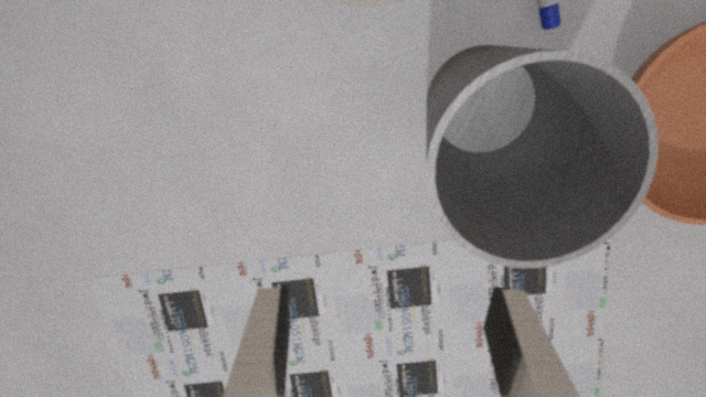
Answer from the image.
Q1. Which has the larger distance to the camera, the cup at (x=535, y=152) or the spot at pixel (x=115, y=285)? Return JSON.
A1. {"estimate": "spot at pixel (x=115, y=285)"}

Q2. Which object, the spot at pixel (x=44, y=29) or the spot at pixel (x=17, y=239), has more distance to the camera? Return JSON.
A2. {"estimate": "spot at pixel (x=17, y=239)"}

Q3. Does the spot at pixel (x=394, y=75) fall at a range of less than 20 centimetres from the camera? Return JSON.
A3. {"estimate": false}

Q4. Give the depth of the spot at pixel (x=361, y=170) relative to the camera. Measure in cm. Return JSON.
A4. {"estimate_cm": 30.7}

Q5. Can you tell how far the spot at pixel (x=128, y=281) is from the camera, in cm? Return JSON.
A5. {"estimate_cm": 33.2}

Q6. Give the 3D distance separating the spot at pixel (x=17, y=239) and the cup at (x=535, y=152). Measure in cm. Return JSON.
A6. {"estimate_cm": 28.2}

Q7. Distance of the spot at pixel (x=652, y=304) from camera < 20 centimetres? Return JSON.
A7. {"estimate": false}

